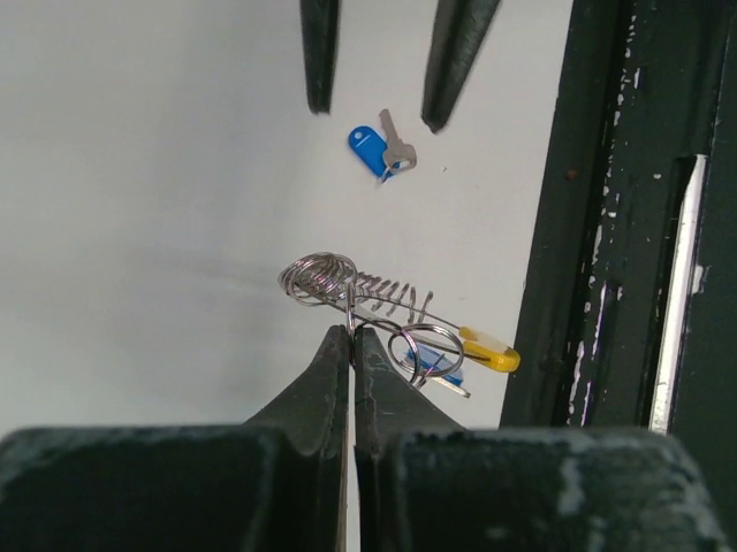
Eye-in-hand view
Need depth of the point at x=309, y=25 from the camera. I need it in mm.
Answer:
About 101 mm.
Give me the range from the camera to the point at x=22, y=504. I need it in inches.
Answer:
Depth: 1.2 in.
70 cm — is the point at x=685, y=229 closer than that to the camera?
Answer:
yes
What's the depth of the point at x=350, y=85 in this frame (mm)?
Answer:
I'd say 390 mm.
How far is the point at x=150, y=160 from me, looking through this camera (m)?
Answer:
0.418 m from the camera.
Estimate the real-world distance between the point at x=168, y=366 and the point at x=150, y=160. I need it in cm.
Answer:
Around 17.5 cm, point to point.
